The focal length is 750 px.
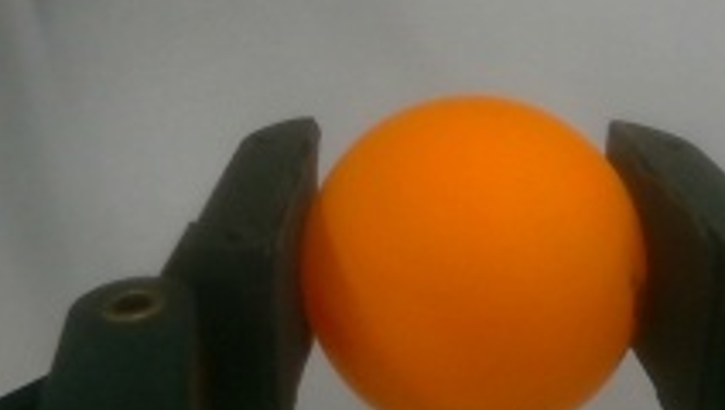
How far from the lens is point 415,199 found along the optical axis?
66mm

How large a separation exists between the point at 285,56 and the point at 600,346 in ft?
0.574

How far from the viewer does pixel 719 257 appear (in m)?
0.067

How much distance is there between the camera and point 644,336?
7.8 cm

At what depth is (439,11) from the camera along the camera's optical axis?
23.4 cm

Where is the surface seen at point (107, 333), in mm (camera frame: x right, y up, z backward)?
(-21, -10, -63)

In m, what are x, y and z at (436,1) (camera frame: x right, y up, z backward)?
(0.024, 0.066, -0.237)

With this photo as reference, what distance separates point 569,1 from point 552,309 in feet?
0.634

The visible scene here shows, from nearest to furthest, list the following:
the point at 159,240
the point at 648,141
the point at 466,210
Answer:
the point at 466,210 → the point at 648,141 → the point at 159,240

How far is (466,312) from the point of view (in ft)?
0.211

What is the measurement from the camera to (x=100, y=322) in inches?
2.53

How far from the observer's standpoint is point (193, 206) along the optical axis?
0.200 metres

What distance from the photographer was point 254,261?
6.6 cm

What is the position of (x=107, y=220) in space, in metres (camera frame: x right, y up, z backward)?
(-0.067, -0.004, -0.199)

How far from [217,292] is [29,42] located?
0.198 metres

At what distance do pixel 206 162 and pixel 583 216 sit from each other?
15.5 cm

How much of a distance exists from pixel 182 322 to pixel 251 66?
6.71 inches

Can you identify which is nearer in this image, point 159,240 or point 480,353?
point 480,353

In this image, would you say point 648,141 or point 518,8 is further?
point 518,8

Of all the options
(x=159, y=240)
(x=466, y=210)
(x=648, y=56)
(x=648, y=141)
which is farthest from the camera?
(x=648, y=56)

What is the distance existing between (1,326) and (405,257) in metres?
0.151

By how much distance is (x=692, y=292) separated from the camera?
70 millimetres

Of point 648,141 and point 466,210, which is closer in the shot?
point 466,210
